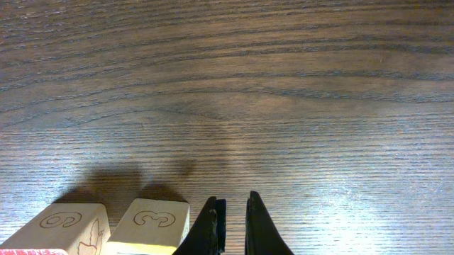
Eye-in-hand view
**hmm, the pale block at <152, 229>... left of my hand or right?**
left

